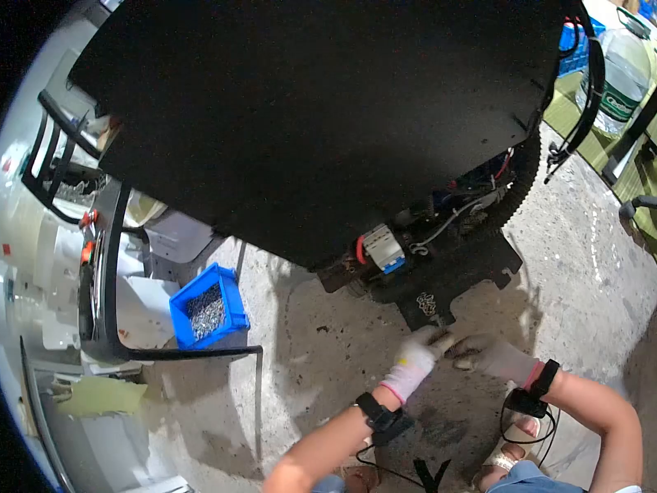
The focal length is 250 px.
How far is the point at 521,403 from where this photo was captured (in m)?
0.24

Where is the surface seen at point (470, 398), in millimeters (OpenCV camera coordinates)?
(299, 335, 419)

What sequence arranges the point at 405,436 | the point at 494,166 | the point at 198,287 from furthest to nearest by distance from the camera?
the point at 198,287
the point at 405,436
the point at 494,166

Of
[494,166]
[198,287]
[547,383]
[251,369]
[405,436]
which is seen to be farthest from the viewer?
[198,287]

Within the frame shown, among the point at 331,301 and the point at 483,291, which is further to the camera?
the point at 331,301

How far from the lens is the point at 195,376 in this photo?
2.448 feet

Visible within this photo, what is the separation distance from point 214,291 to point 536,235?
0.93 metres

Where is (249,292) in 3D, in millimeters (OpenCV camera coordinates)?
(-238, 131, 721)

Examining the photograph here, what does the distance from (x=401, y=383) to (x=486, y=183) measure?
1.119 feet

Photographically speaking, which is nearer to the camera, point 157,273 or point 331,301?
point 331,301

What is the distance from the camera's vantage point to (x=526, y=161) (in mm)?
318

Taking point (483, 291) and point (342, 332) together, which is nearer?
point (483, 291)

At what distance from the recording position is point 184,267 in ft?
2.73

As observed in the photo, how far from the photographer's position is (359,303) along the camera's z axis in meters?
0.57

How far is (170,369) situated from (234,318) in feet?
1.63

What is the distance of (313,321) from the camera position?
0.61 meters

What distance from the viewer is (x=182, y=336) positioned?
70.7cm

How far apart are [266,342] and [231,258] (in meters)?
0.30

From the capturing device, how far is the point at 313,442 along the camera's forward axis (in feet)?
0.81

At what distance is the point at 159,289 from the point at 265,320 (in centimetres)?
47.7

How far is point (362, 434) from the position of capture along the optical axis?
0.27 metres

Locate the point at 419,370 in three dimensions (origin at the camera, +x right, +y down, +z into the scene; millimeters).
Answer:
(120, 170, 302)

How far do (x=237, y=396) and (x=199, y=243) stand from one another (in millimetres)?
519
